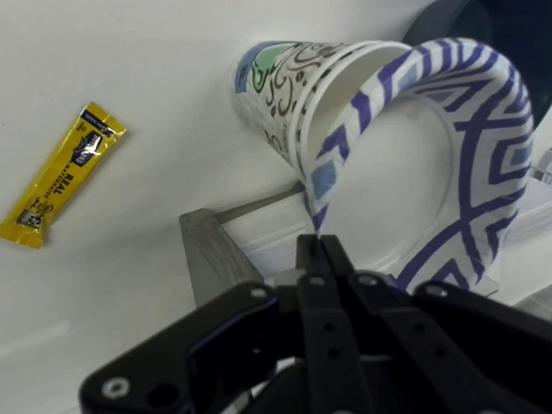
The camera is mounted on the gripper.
Operator: Camera distance of the point at x=111, y=341, in cm?
Robot: 36.0 cm or so.
Operator: Does the point at x=215, y=275 sit beyond the 10 cm mark from the camera?
Robot: yes
Operator: Calculate the distance from the point at x=114, y=288 to the point at x=215, y=275. (in cm)
Robot: 10.4 cm
Operator: Please give distance of the point at x=89, y=31 from the point at x=145, y=399. (in cm)
Robot: That's roughly 23.4 cm.
Operator: the point at x=114, y=288 further from lens than the point at x=157, y=25
Robot: yes
